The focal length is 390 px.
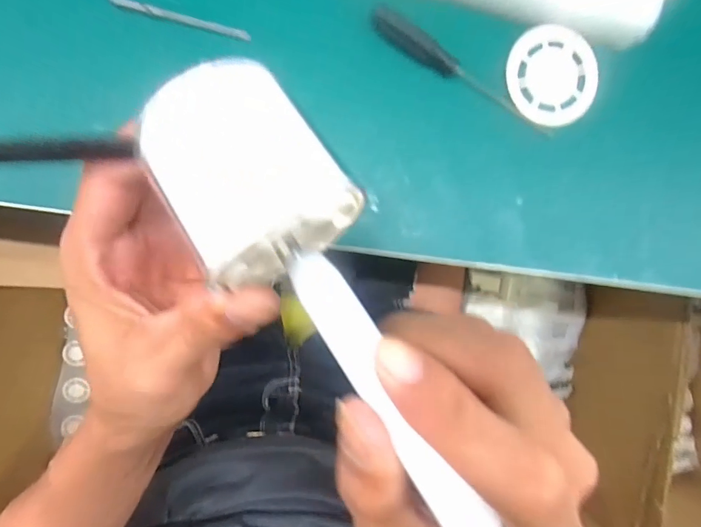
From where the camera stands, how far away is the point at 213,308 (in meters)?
0.133

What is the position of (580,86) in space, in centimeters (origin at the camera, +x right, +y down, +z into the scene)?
(14.6, -11.2, 25.0)

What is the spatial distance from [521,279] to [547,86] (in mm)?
590

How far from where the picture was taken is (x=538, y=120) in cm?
25.3

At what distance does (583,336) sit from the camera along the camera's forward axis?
0.787 metres

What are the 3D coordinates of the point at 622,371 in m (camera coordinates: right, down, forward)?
(0.479, 0.190, 0.694)

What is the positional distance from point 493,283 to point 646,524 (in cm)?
43.6

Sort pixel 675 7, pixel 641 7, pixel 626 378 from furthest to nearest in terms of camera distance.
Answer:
pixel 626 378
pixel 675 7
pixel 641 7

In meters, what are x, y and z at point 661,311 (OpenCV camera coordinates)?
(0.491, 0.076, 0.623)

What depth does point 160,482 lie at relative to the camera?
0.351 m

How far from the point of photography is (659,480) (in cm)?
62.9

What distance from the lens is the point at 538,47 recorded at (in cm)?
24.7

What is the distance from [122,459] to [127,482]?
4.0 cm

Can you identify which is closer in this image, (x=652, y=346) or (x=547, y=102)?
(x=547, y=102)

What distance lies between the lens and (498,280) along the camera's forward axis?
756mm

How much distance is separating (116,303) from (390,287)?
0.336m

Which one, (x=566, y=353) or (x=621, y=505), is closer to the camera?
(x=621, y=505)

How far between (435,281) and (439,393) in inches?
17.12

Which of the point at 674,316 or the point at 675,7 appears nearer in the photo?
the point at 675,7

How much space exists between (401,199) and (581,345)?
2.367 feet

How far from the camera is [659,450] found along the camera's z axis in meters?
0.631

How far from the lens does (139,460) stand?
0.221 m

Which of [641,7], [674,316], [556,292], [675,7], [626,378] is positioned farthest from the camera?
[556,292]
